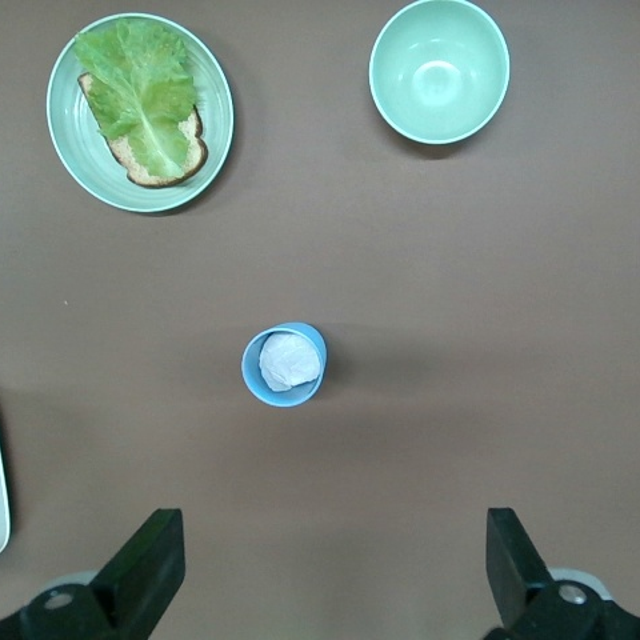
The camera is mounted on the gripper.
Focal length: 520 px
Operator: For alignment with the cup at pixel (299,394), what lateral step should the arm take? Answer in cm. Positive means right.
Robot: -6.3
Operator: What's the approach distance from the fingertips to the cup at pixel (299,394)? Answer in cm.
Robot: 36.8
